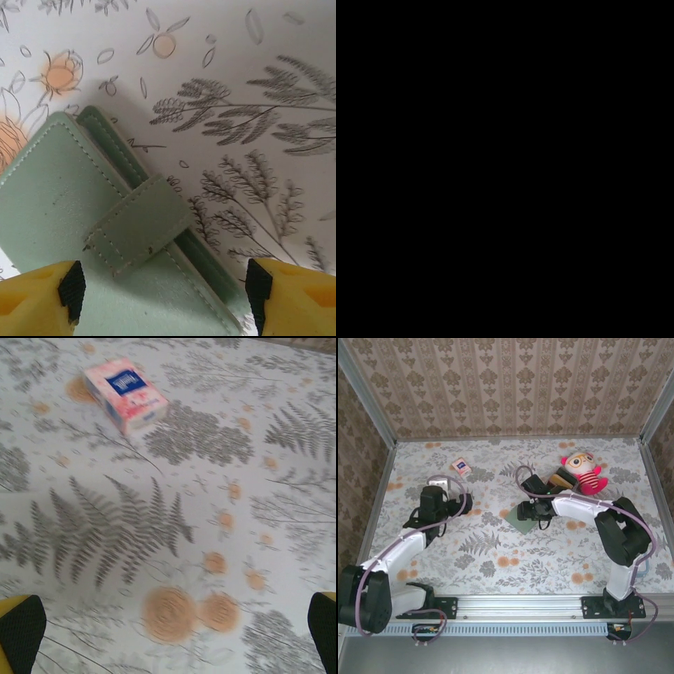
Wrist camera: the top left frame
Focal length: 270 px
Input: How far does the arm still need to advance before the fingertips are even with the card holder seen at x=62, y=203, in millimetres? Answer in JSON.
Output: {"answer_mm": 22}
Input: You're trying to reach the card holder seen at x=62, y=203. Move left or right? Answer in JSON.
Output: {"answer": "left"}
